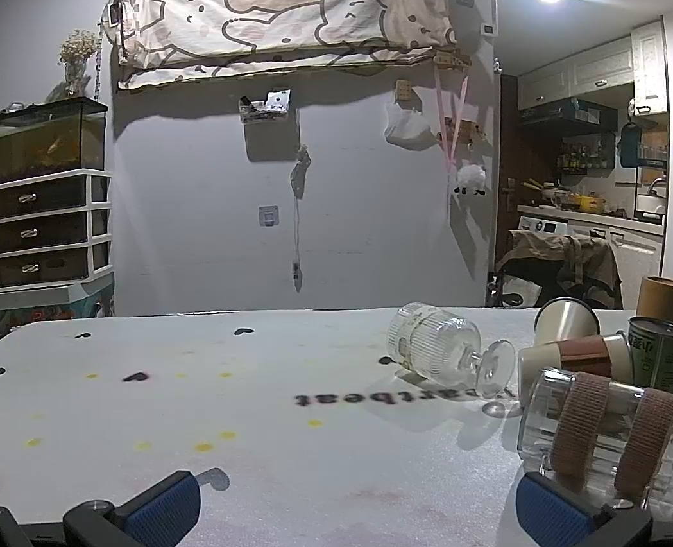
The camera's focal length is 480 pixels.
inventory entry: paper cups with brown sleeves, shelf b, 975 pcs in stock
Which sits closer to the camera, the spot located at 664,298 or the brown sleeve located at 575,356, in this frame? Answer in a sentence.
I'd say the brown sleeve.
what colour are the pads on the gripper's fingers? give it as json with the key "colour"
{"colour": "blue"}
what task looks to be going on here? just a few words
probably picking up or sorting cups
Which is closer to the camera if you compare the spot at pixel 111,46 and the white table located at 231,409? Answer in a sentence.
The nearer one is the white table located at 231,409.
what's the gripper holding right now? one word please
nothing
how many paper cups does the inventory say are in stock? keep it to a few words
975 pcs
